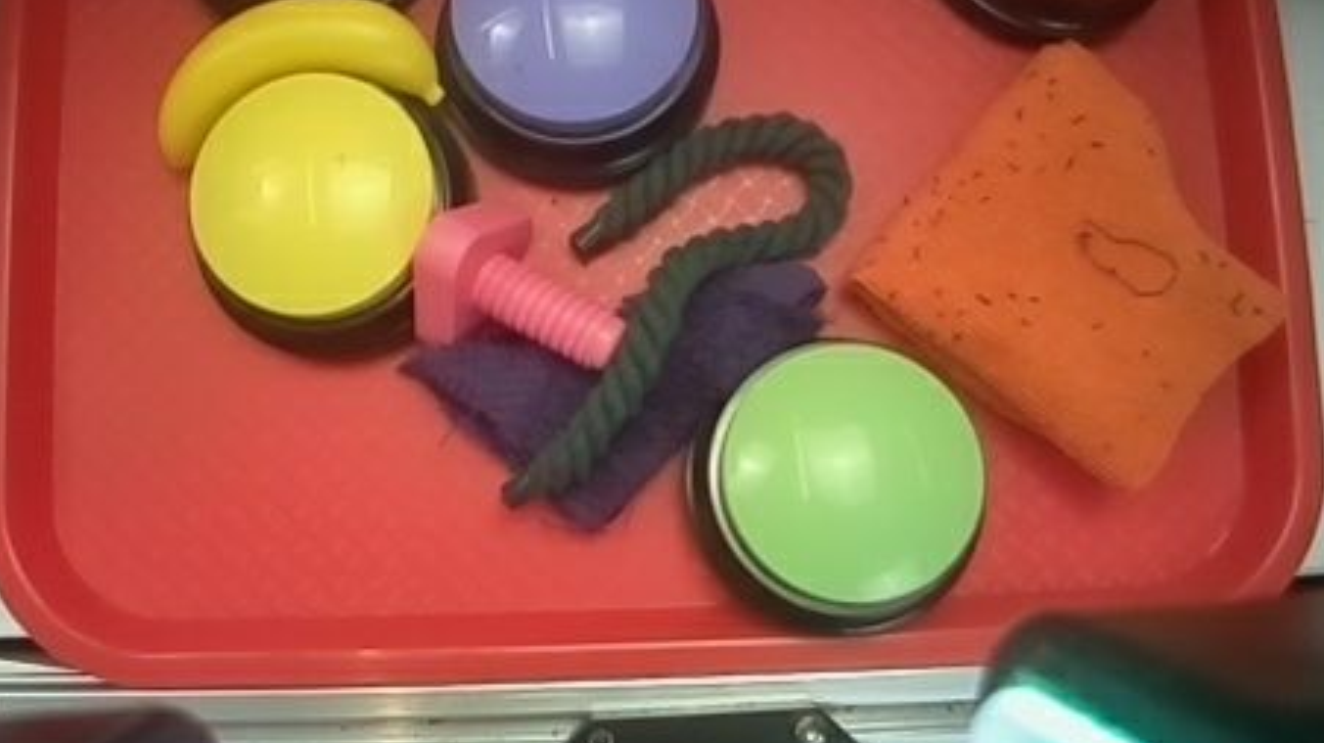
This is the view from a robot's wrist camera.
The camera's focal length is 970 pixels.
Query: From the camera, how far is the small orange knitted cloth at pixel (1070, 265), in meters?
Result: 0.281
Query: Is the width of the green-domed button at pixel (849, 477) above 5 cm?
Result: Yes
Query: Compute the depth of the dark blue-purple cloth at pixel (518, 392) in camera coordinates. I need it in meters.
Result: 0.295
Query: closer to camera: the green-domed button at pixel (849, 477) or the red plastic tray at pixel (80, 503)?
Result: green-domed button
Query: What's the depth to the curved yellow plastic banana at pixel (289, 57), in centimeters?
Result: 28.5
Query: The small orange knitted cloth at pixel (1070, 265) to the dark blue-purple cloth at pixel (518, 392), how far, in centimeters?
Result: 16.8
